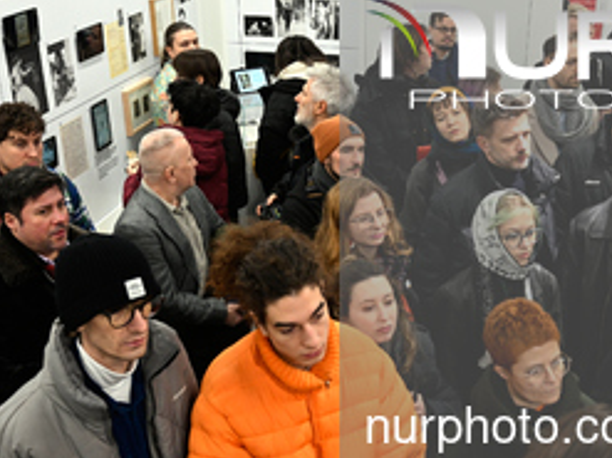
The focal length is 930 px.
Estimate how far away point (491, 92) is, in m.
1.17
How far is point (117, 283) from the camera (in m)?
1.55
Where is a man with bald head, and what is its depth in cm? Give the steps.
Position in the image: (179, 246)
Opposite edges: (152, 132), (206, 367)
Size in the image = √((206 - 152)² + (367 - 132)²) = 241 px
Physical size ≈ 63.3 cm
Distance = focal length × physical size / size in the image = 930 × 63.3 / 241 = 244.3 cm
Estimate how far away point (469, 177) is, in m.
1.18
